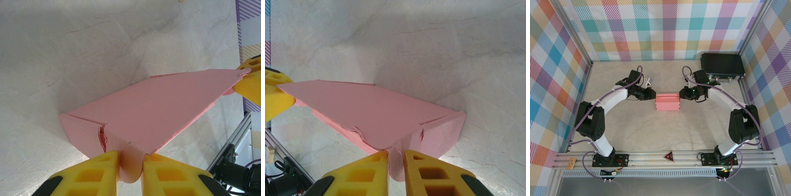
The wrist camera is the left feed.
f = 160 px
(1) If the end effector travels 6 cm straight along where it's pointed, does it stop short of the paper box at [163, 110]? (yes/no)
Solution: no
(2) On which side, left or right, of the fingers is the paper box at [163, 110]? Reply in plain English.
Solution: To line up with the paper box at [163, 110], the gripper must shift right.
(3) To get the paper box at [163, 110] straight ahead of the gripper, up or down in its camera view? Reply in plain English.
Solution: In this camera frame, the fingers aim at the paper box at [163, 110] once they move up.
